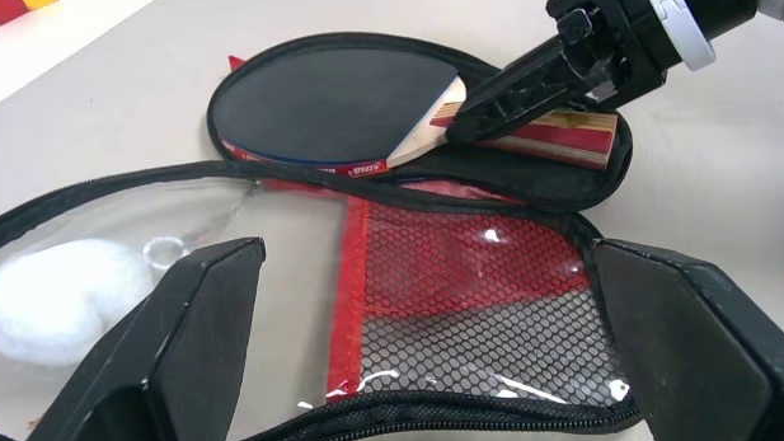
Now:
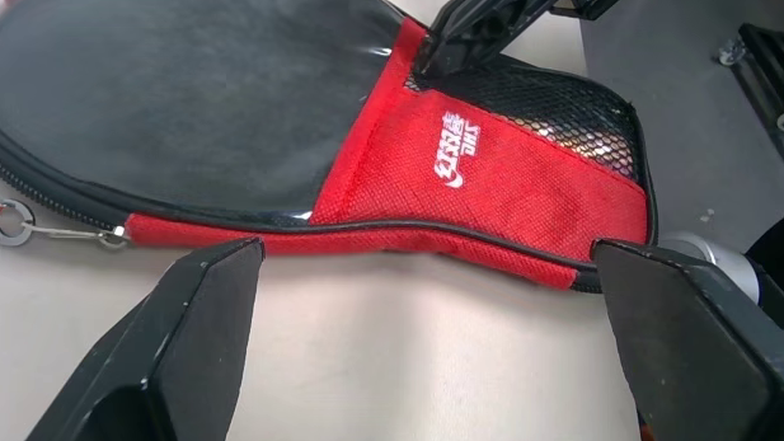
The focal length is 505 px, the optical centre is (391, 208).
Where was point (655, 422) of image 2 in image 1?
on the gripper
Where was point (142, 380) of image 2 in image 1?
on the gripper
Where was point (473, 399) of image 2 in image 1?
out of view
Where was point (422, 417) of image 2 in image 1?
out of view
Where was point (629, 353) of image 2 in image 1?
on the gripper
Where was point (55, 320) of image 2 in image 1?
out of view
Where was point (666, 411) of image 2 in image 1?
on the gripper
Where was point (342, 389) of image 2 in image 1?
out of view
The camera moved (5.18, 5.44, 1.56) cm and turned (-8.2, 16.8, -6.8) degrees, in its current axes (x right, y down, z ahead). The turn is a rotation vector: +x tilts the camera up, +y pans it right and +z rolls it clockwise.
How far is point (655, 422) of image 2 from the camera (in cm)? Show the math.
In image 1: it moves with the camera, so can't triangulate
Depth ≈ 7.9 cm
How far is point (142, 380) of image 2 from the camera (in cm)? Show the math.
In image 1: it moves with the camera, so can't triangulate
Depth ≈ 5.8 cm
